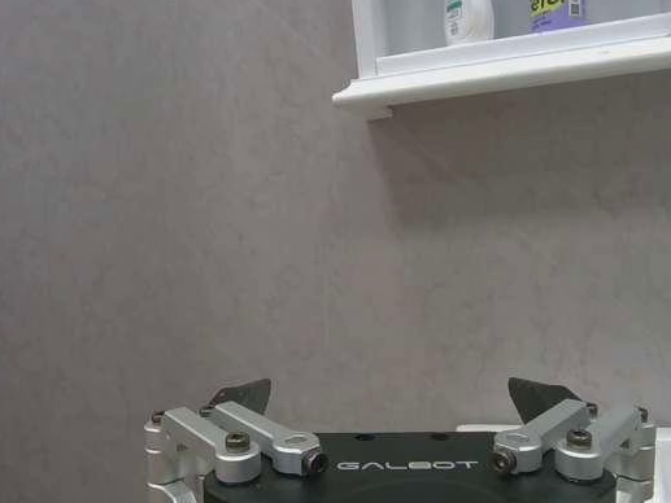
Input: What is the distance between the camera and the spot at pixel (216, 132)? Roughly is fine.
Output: 64 cm.
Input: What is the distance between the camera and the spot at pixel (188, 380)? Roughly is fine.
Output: 71 cm.
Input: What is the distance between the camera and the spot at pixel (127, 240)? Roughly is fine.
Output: 71 cm.
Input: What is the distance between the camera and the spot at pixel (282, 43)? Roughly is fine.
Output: 60 cm.
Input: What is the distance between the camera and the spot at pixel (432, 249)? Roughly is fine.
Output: 59 cm.
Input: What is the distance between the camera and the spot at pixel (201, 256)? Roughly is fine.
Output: 68 cm.
